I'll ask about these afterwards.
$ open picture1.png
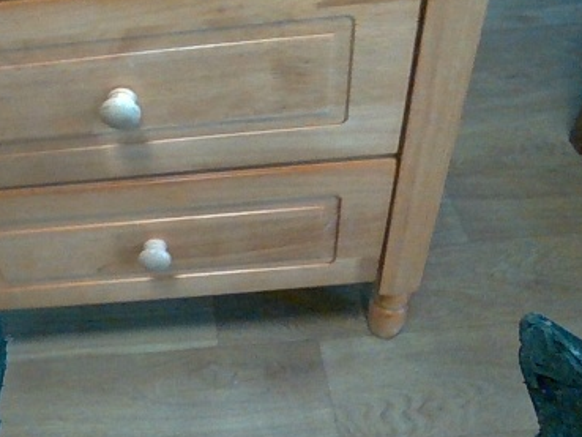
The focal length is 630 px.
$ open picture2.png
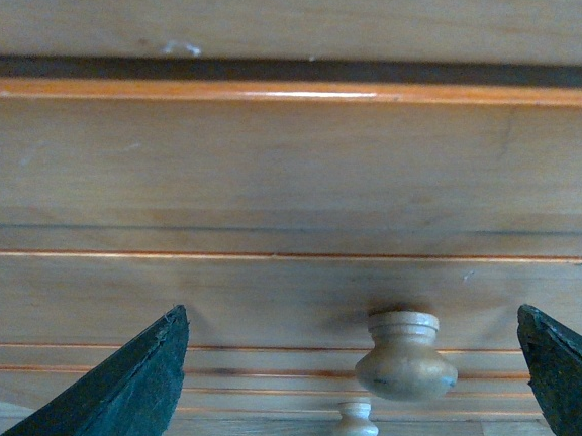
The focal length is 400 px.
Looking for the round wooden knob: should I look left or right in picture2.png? right
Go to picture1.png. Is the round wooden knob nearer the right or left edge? left
